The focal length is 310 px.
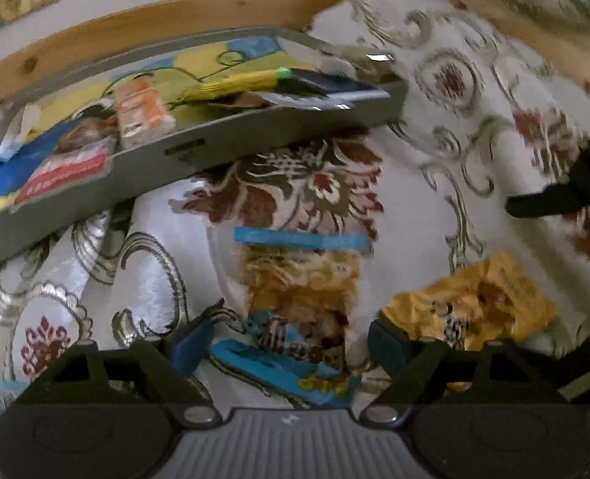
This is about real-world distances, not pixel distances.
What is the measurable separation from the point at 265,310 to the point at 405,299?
7.3 centimetres

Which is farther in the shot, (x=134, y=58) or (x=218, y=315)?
(x=134, y=58)

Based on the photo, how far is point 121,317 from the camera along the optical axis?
123 millimetres

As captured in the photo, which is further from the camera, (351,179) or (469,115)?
(469,115)

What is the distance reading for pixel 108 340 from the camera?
4.59 inches

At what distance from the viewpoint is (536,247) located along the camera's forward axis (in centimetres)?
16.5

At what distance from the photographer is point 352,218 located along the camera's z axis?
17.4 centimetres

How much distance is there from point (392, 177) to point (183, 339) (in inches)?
6.31

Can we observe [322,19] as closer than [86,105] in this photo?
No

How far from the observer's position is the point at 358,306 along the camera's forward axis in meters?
0.156

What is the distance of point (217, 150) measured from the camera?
17.6 cm

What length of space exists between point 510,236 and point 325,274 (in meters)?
0.142

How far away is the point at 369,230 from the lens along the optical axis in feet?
0.572

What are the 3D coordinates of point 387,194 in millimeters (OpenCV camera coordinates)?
(59, -29, 189)

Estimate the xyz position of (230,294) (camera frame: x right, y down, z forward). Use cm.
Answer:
(-3.1, 2.7, 14.8)

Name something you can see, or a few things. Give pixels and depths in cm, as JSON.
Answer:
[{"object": "grey tray", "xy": [255, 143], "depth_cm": 18.6}, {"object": "yellow-brown snack pouch", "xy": [476, 306], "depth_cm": 14.6}]

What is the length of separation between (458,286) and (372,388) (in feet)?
0.249

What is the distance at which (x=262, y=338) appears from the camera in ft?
0.453
